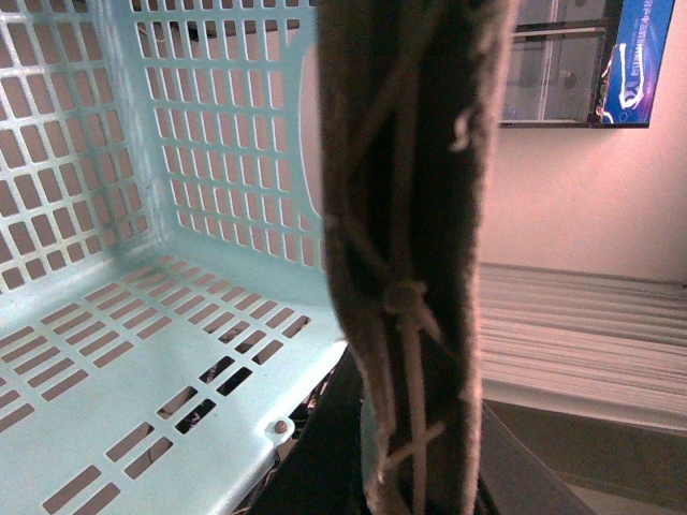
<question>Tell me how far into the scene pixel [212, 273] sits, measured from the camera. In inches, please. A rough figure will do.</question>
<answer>Maybe 13 inches.</answer>
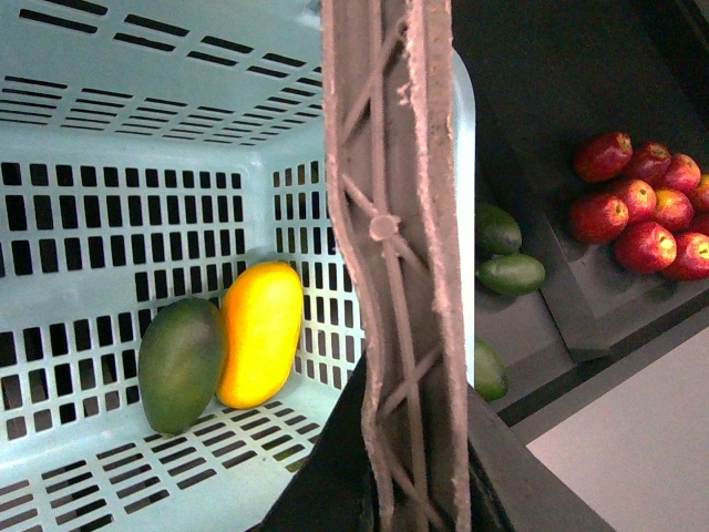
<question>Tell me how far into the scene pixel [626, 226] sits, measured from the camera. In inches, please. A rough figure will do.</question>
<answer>Maybe 26 inches.</answer>
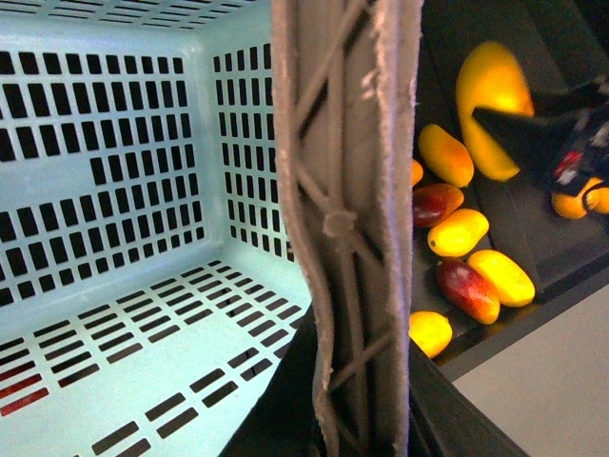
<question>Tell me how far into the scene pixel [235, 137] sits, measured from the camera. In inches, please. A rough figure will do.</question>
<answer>Maybe 13 inches.</answer>
